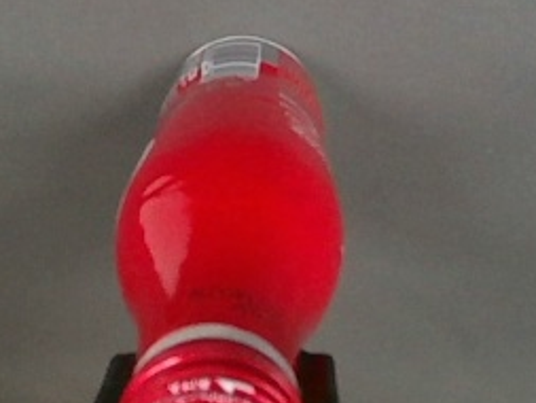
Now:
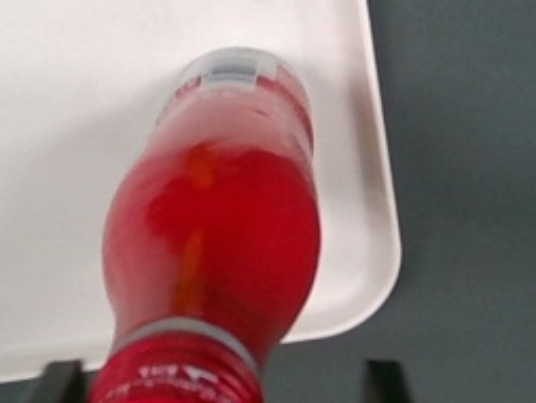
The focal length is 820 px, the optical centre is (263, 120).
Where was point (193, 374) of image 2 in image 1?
moved
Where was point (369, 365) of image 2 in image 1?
on the gripper
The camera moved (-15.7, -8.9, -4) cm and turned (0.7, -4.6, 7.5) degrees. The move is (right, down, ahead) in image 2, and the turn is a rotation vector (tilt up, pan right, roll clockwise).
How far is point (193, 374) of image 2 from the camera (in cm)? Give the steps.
Match in image 1: it moved, so can't triangulate
Depth ≈ 12.6 cm
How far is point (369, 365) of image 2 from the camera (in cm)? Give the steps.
Match in image 1: it moves with the camera, so can't triangulate
Depth ≈ 14.1 cm
